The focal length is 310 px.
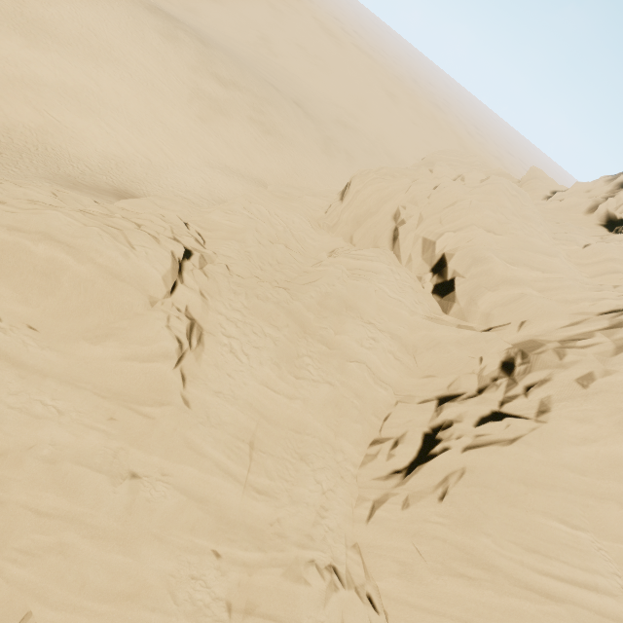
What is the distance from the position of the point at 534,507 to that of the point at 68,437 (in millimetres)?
15842

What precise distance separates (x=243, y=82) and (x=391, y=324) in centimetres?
5137

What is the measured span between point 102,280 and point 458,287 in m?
16.3

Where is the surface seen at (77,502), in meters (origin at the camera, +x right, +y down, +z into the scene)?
(-6.49, 5.30, 8.63)

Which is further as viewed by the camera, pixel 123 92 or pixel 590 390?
pixel 123 92

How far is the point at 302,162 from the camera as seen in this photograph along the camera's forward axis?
49.7 metres

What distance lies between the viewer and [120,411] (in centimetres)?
1039

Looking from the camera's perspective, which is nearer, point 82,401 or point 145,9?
point 82,401

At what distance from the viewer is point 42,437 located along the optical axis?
9461mm

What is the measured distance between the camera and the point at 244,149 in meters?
41.6

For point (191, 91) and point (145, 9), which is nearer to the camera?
point (191, 91)

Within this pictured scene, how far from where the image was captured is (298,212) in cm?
2433

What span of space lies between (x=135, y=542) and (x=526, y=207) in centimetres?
2390

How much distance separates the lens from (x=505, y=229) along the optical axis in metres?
17.0

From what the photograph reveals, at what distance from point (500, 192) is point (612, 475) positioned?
47.1 feet

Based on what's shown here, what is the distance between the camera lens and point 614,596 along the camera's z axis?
32.8 feet

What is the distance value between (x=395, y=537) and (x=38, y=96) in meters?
43.2

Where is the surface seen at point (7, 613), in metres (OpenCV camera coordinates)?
(-9.55, 9.49, 9.78)

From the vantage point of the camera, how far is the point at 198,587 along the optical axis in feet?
30.4

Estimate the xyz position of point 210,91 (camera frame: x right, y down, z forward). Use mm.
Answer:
(-13483, -29507, 41688)

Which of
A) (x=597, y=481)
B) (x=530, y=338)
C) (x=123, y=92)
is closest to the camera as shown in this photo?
(x=597, y=481)

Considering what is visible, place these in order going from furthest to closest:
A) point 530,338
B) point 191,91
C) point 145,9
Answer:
point 145,9, point 191,91, point 530,338

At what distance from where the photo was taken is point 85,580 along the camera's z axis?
8.50 meters
